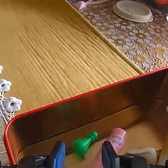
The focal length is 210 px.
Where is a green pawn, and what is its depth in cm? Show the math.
Pixel: (84, 143)
Edges: (75, 153), (89, 133)
Size in pixels = √((89 − 75)² + (153 − 133)²) = 24 px
Physical size ≈ 2.4 cm
Depth = focal length × physical size ÷ size in pixels = 210 × 2.4 ÷ 24 = 21.0 cm
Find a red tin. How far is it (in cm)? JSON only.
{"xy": [40, 109], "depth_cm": 15.4}
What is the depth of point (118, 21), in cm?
37.5
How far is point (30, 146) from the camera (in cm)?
19.0
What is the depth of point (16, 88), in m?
0.248
